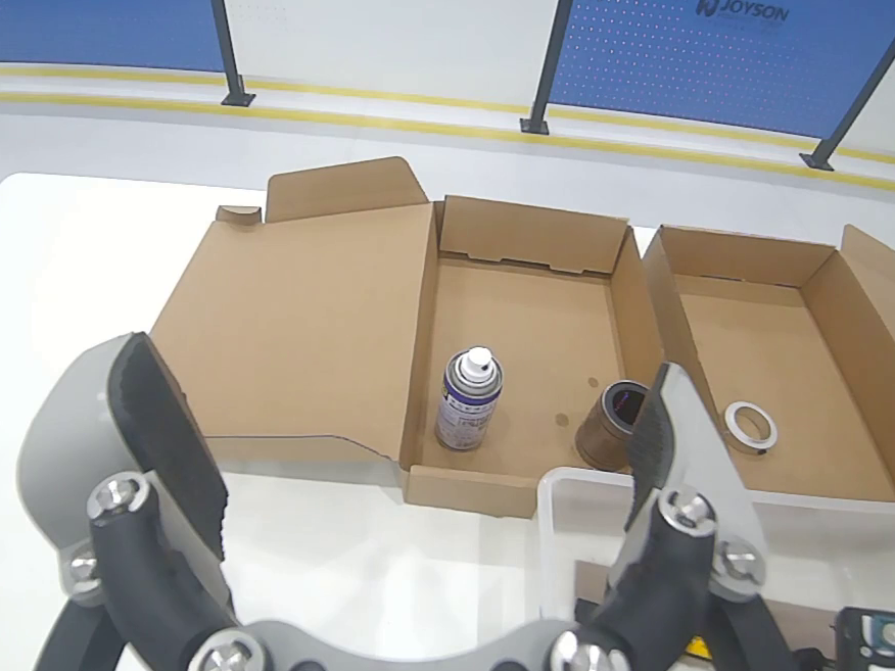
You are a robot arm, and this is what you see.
- Would light from a torch held at the brown cylinder @ (x=612, y=423) have to travel left or right across the picture to reach the spray can @ (x=469, y=401)?
- left
- Which direction, right or left from the camera's perspective, does the brown cylinder @ (x=612, y=423) travel if someone pushes it directly away from the spray can @ (x=469, y=401)?
- right
